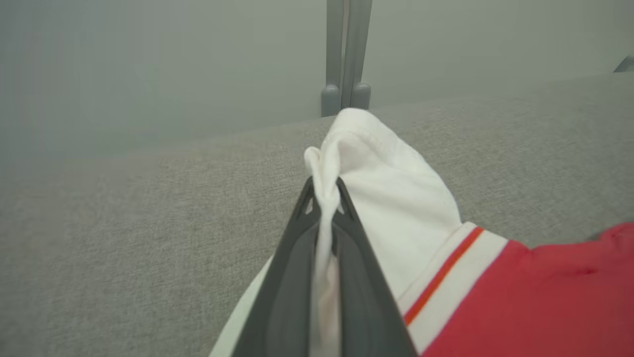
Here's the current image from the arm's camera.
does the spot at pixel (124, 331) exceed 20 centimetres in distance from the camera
No.
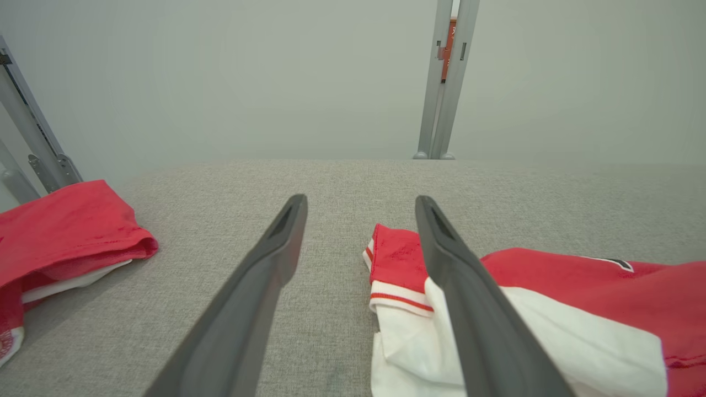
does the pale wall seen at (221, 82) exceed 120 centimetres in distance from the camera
No.
